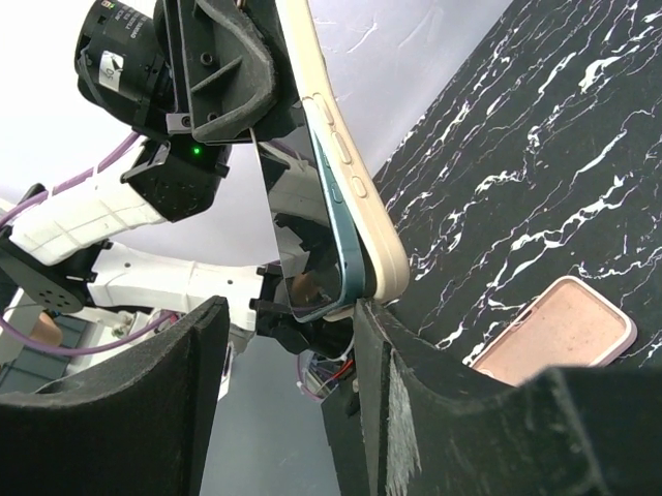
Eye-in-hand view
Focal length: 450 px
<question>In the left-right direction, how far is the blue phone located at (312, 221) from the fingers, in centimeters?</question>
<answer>0.8cm right or so.</answer>
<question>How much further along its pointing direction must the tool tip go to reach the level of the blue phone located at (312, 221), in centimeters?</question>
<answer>Roughly 2.8cm.</answer>
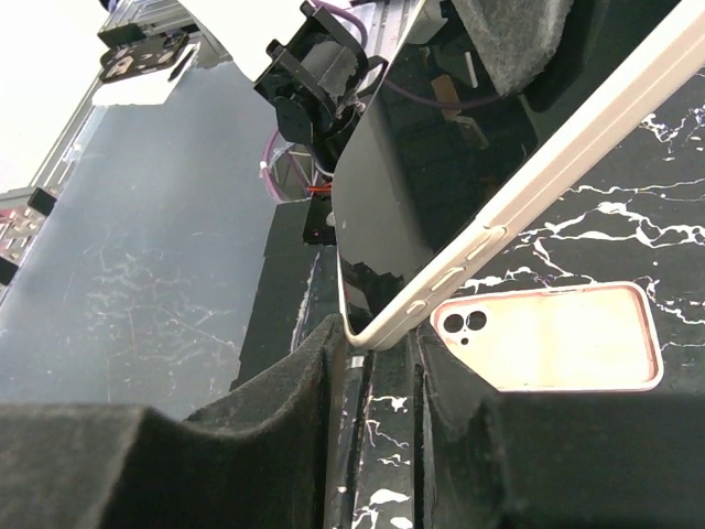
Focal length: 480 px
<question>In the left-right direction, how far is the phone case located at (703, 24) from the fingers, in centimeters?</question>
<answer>4.8cm right or so.</answer>
